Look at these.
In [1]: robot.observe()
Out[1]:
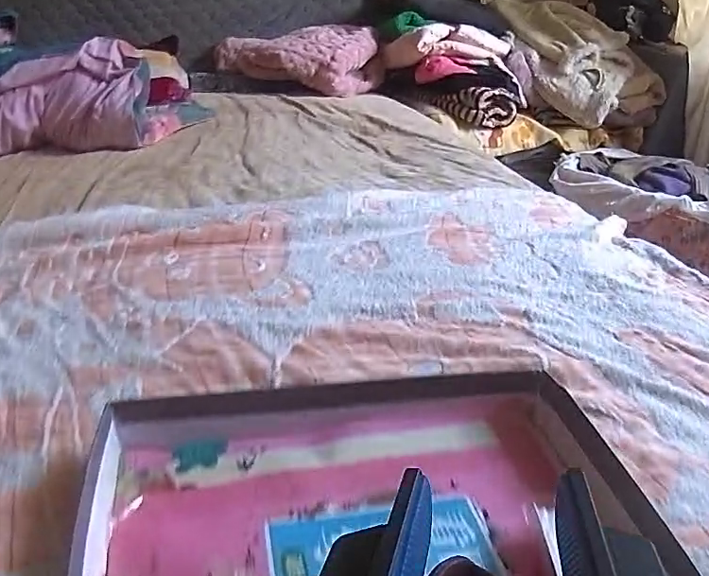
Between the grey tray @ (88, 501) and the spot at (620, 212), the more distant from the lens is the spot at (620, 212).
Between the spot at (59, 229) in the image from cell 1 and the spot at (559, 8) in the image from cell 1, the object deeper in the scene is the spot at (559, 8) in the image from cell 1.
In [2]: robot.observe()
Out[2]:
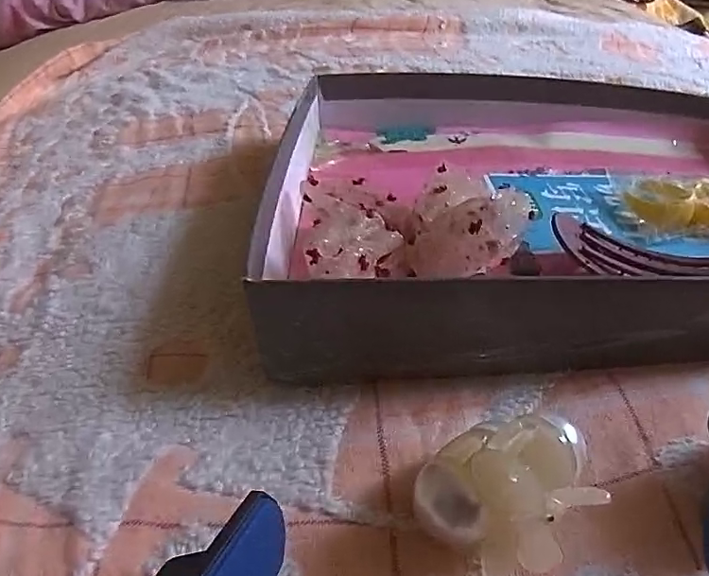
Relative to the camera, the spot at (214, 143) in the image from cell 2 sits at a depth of 36 centimetres.
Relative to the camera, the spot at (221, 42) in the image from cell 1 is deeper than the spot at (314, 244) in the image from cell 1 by 111 centimetres.
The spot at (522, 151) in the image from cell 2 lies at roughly 33 centimetres from the camera.
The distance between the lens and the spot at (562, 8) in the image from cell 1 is 176 centimetres.
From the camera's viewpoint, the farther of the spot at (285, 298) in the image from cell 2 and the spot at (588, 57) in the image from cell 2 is the spot at (588, 57) in the image from cell 2.
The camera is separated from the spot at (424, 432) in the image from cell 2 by 16 centimetres.
